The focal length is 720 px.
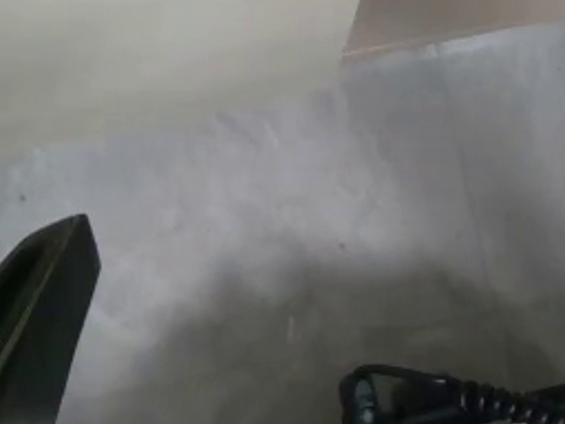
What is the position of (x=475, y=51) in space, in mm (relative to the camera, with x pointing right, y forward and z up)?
(196, 731, 160)

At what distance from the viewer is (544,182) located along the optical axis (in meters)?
0.718

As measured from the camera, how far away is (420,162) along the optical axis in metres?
0.717

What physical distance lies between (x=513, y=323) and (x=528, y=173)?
0.152 meters

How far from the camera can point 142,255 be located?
27.59 inches

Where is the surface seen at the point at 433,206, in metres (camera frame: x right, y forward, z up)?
(0.152, 0.713, 0.005)

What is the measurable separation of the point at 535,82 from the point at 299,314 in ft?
1.095

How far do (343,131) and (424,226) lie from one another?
12.4 centimetres

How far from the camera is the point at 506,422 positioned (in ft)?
1.461

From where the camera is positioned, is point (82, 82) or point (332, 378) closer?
point (82, 82)

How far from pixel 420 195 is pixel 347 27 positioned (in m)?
0.251

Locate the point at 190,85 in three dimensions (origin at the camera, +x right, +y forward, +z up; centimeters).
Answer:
(-6.7, 55.3, 9.4)

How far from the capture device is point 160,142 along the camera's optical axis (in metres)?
0.711

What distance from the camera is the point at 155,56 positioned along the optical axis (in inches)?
18.67

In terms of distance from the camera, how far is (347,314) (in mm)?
702

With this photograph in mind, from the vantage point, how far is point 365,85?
2.373 ft

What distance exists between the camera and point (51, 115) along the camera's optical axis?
0.547 m

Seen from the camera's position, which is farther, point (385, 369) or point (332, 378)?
point (332, 378)

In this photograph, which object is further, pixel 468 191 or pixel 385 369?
pixel 468 191

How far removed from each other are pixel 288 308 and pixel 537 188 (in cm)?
27.8

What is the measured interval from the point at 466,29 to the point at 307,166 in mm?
203
